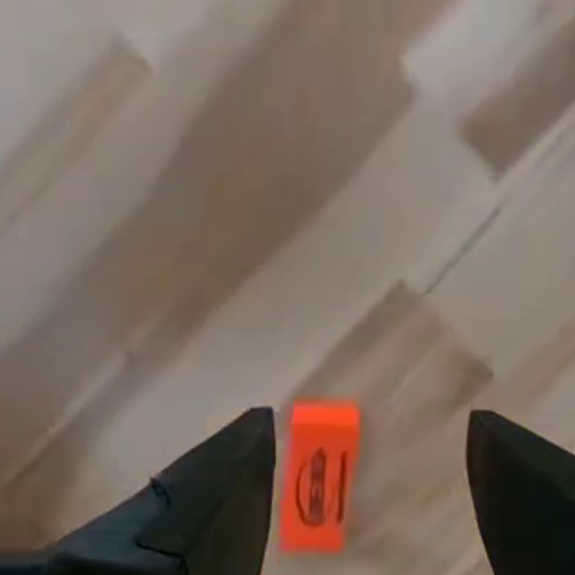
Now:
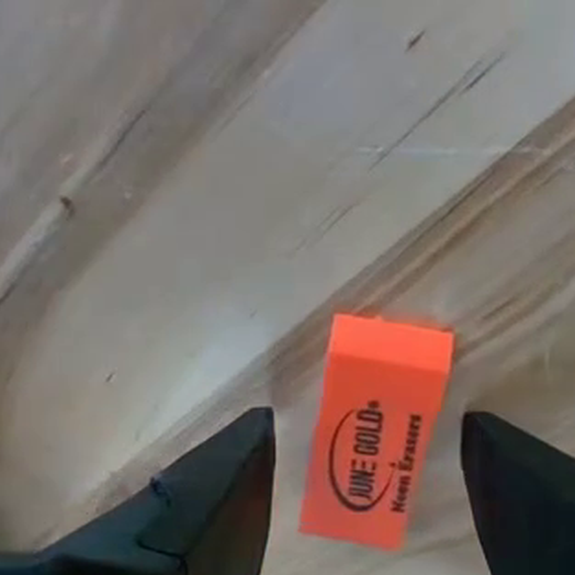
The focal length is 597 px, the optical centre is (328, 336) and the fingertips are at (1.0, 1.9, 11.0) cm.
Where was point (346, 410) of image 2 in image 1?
[304, 456]
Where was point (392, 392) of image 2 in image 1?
[330, 442]
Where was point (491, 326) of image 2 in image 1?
[375, 400]
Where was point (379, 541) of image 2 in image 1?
[328, 548]
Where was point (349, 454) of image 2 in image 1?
[308, 486]
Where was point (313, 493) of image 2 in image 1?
[284, 516]
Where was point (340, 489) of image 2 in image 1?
[303, 511]
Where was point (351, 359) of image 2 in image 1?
[305, 425]
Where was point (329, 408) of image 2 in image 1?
[294, 457]
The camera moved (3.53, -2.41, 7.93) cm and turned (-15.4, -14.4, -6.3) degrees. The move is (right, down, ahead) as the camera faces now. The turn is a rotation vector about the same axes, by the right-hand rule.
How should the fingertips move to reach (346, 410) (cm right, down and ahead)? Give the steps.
In image 1: (304, 456)
Lens distortion: small
Without the rotation = (304, 456) rotated by (15.4, 14.4, 6.3) degrees = (451, 299)
Shift in y = 299 - 410 = -111 px
Pixels from centre = 299 - 336 = -37 px
Depth = (focal length · move down - pixels from centre · move ahead) / shift = (597 · (-2.41) - (-37) · 7.93) / (-111) = (-1438.77 - (-293.41)) / (-111) = -1145.36 / (-111) = 10.3 cm
Right of the camera = (x - centre x) · depth / focal length = (346 - 328) · 10.3 / 597 = 0.3 cm
Down from the camera = (y - centre y) · depth / focal length = (410 - 336) · 10.3 / 597 = 1.3 cm
Offset = (right, down, depth) - fingertips = (0.3, 1.3, 10.3) - (1.0, 1.9, 11.0) = (-0.7, -0.6, -0.7) cm
Would closing now pinch that exact spot? yes
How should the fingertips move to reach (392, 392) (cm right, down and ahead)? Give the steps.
In image 1: (330, 442)
Lens distortion: small
Without the rotation = (330, 442) rotated by (15.4, 14.4, 6.3) degrees = (480, 289)
Shift in y = 289 - 392 = -103 px
Pixels from centre = 289 - 336 = -47 px
Depth = (focal length · move down - pixels from centre · move ahead) / shift = (597 · (-2.41) - (-47) · 7.93) / (-103) = (-1438.77 - (-372.71)) / (-103) = -1066.06 / (-103) = 10.4 cm
Right of the camera = (x - centre x) · depth / focal length = (392 - 328) · 10.4 / 597 = 1.1 cm
Down from the camera = (y - centre y) · depth / focal length = (392 - 336) · 10.4 / 597 = 1.0 cm
Offset = (right, down, depth) - fingertips = (1.1, 1.0, 10.4) - (1.0, 1.9, 11.0) = (0.1, -0.9, -0.6) cm
Would closing now pinch that exact spot? maybe
